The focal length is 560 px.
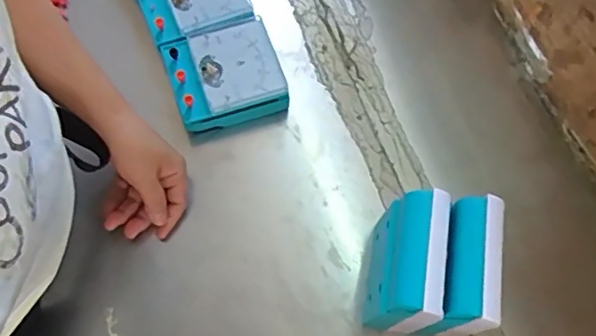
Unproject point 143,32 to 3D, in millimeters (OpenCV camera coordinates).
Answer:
(-178, -156, 644)

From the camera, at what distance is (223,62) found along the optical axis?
0.590 metres

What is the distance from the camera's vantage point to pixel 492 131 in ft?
2.024

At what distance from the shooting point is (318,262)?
550 mm

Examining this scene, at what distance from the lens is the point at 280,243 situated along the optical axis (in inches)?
21.75

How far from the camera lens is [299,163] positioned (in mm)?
591

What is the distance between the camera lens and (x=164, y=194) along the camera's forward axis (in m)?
0.531

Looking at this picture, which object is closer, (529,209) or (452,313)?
(452,313)

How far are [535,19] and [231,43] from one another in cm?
32.9

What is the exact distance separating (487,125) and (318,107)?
0.609 feet

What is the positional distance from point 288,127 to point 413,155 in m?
0.136

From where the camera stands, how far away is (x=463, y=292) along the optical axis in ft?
1.445

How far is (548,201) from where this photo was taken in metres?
0.595

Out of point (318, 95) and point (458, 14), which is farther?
point (458, 14)

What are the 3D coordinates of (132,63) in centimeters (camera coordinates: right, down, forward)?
(-18.6, -11.8, 63.1)

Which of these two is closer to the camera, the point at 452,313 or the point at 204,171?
the point at 452,313

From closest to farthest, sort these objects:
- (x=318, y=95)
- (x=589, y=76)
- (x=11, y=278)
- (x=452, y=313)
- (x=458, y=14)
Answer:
(x=11, y=278) → (x=452, y=313) → (x=589, y=76) → (x=318, y=95) → (x=458, y=14)

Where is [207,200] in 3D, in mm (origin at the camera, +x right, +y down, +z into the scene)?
(-91, 33, 563)

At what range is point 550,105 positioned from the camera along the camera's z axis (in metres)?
0.628

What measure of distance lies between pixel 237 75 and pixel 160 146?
11.9cm

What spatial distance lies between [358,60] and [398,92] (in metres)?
0.059

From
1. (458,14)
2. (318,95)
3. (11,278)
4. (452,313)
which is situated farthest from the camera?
(458,14)

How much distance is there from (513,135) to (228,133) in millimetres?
310
